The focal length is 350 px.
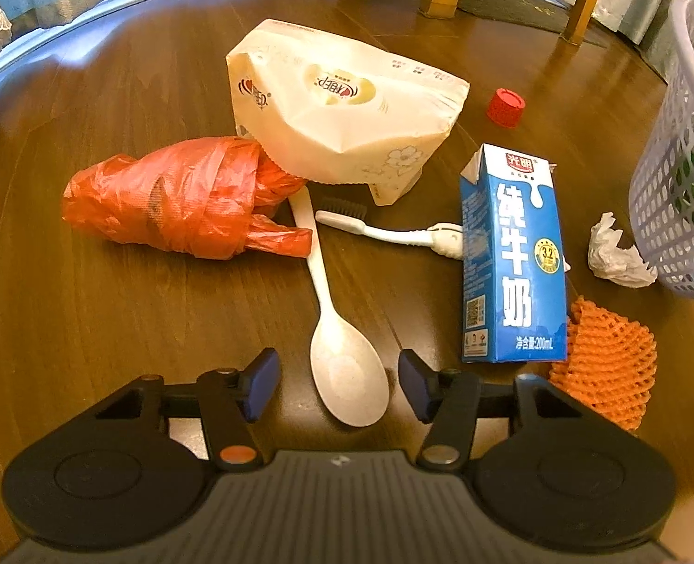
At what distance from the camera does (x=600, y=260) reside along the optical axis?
0.206m

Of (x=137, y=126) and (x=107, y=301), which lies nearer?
(x=107, y=301)

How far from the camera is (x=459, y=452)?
0.060 metres

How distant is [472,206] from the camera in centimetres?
18.8

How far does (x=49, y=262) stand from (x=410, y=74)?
261 millimetres

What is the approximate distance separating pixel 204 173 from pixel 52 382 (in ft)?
0.522

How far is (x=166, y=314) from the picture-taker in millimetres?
177

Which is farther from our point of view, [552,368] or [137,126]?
[137,126]

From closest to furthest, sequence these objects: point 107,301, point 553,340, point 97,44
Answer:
point 553,340, point 107,301, point 97,44

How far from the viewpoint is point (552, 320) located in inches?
5.98

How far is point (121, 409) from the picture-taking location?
74 millimetres

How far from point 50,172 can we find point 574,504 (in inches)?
14.67

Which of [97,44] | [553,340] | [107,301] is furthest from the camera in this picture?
[97,44]

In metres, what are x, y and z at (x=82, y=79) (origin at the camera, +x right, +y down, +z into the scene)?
(-0.323, -0.245, 0.276)

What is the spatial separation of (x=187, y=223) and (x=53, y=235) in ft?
0.476

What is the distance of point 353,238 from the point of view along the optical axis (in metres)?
0.209

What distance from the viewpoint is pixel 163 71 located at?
10.96 inches

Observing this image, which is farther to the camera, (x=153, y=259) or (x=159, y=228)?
(x=153, y=259)

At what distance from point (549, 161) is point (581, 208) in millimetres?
55

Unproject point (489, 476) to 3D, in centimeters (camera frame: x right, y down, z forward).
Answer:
(2.6, 3.5, 5.2)

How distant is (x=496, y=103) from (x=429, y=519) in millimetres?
329

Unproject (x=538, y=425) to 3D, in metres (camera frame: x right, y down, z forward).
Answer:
(0.043, 0.032, 0.064)

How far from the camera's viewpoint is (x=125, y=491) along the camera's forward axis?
4.3 cm
